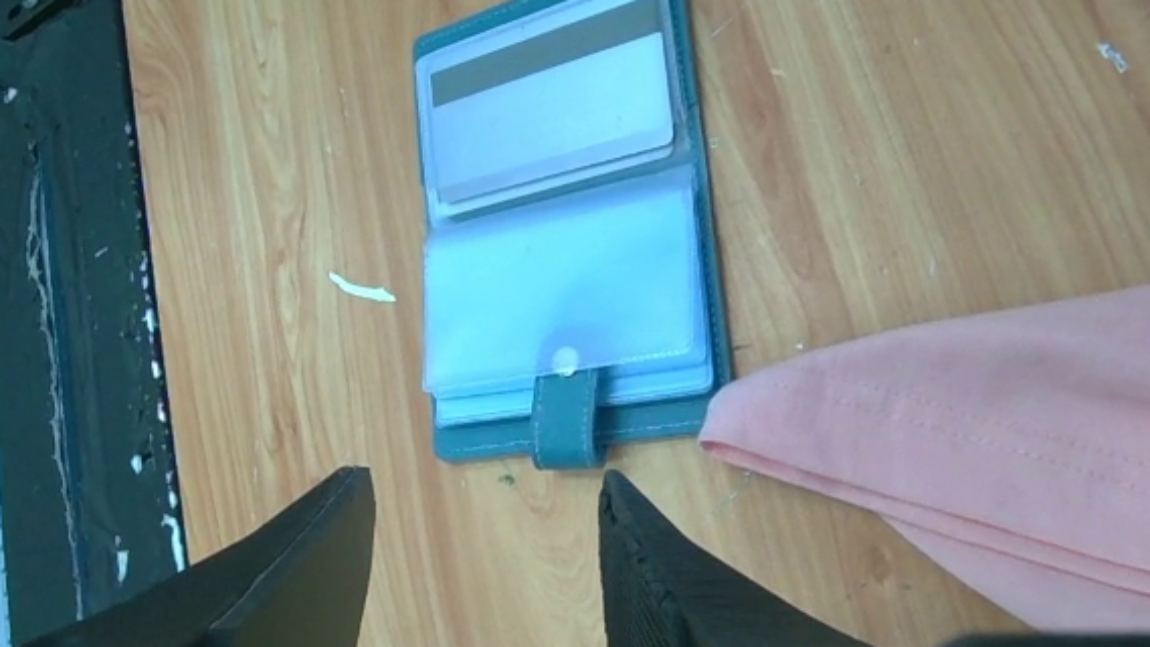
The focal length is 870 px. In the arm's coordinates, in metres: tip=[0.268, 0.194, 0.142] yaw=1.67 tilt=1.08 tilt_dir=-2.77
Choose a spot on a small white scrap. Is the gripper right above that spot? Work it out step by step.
Small white scrap: at (356, 290)
Where the gripper would land: (681, 499)
Gap right in the picture ≈ -0.125 m
Gap up in the picture ≈ 0.079 m
Picture right, in the arm's axes = (cos(yaw), sin(yaw)) = (cos(1.67), sin(1.67)) = (-0.099, 0.995)
Picture up, in the arm's axes = (-sin(yaw), cos(yaw)) = (-0.995, -0.099)
Move = gap right × picture right + gap up × picture up = -0.125 × (-0.099, 0.995) + 0.079 × (-0.995, -0.099) = (-0.066, -0.132) m
Target = tip + move = (0.268, 0.194) + (-0.066, -0.132) = (0.202, 0.062) m
Length of the move = √((-0.066)² + (-0.132)²) = 0.148 m
Lined up (within 0.02 m)? 0.148 ≥ 0.02, so no
